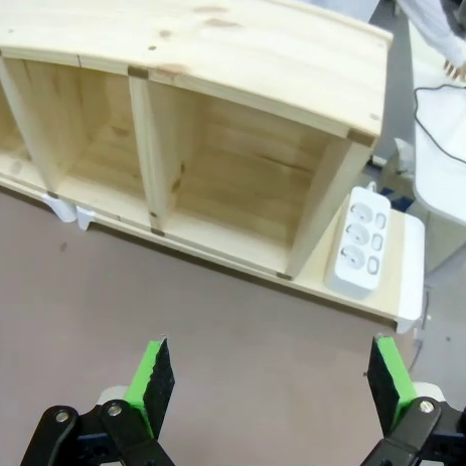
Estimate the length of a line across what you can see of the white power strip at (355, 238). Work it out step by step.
Physical size ≈ 7.5 cm
Endpoints: (336, 233), (384, 246)
Apparent size = √((384 − 336)² + (246 − 233)²) = 50 px
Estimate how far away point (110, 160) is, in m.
0.54
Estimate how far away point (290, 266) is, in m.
0.48
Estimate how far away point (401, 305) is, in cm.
52.4
